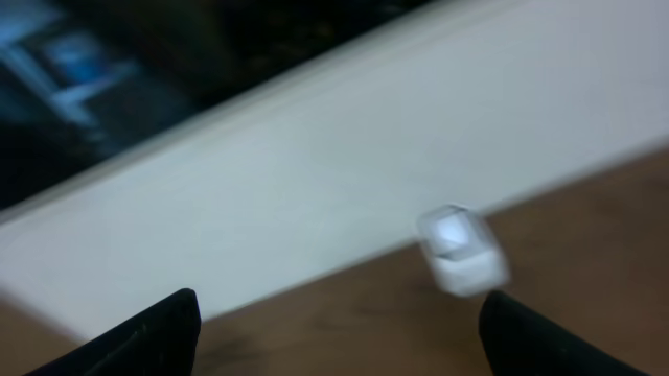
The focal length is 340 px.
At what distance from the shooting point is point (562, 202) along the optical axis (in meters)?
0.59

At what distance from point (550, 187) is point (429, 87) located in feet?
1.04

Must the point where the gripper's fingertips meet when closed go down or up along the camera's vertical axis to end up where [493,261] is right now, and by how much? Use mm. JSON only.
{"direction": "down", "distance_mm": 76}

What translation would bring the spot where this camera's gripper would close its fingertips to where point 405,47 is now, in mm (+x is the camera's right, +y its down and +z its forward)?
(97, -231, 377)

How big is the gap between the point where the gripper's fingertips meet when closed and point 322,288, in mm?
604

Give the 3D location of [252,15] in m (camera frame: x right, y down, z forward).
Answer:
(-0.115, -0.237, 0.460)

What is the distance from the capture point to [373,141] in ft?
1.79

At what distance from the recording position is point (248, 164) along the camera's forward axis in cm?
55.3

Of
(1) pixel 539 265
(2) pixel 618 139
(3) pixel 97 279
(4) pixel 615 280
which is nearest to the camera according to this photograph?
(4) pixel 615 280

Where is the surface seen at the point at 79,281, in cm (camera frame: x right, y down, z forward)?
(-51.1, 18.5, 67.0)

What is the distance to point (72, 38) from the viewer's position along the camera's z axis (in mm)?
459

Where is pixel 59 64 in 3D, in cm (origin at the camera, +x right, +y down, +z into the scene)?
(-39.3, -17.6, 47.5)

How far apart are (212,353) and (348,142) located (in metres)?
0.49

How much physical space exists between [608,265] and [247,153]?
56.5 cm

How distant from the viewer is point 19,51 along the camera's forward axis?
46.3 centimetres

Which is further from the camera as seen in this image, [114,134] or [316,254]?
[316,254]

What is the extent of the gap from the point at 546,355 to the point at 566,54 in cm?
56.2

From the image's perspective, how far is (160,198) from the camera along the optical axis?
22.75 inches

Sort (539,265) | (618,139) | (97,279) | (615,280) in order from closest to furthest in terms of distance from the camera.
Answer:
(615,280), (539,265), (618,139), (97,279)

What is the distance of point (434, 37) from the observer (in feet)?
1.53

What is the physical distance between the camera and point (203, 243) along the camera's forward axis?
0.64 m

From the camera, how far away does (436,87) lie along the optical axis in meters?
0.50

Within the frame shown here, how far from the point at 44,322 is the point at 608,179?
44.42 inches

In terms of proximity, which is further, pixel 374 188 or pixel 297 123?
pixel 374 188

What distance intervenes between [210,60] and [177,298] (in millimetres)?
473

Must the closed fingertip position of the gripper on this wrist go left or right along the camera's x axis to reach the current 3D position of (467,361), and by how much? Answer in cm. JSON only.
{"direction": "right", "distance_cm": 18.4}

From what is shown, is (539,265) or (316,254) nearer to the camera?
(539,265)
